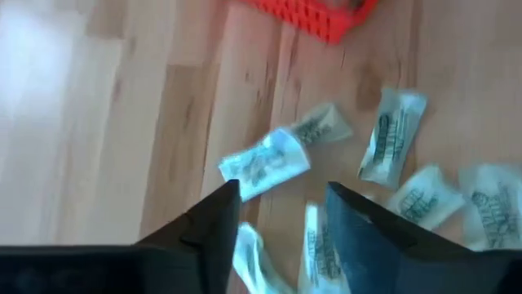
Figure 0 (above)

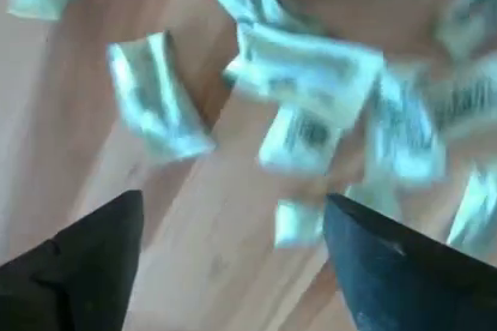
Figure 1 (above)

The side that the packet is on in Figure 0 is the right.
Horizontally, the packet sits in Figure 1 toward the left.
